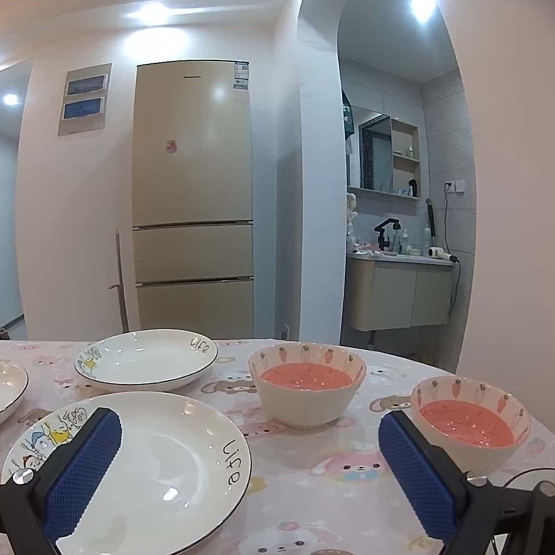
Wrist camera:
Quick check: width of the white bowl at pixel (302, 409)? Answer in a sentence.
Edge to edge, the white bowl at pixel (302, 409) spans 9.6 centimeters.

How far does the bathroom vanity at pixel (391, 292) sit from the white plate at pixel (175, 478)? Answer in a sentence.
The direct distance between the white plate at pixel (175, 478) and the bathroom vanity at pixel (391, 292) works out to 159.5 centimeters.

Of the bathroom vanity and the white bowl at pixel (302, 409), which lies nearer to the camera? Answer in a sentence.
Depth-wise, of the bathroom vanity and the white bowl at pixel (302, 409), the nearer is the white bowl.

please estimate depth for the white plate at pixel (175, 478)
Answer in a sentence.
The white plate at pixel (175, 478) sits 21.9 centimeters from the camera.

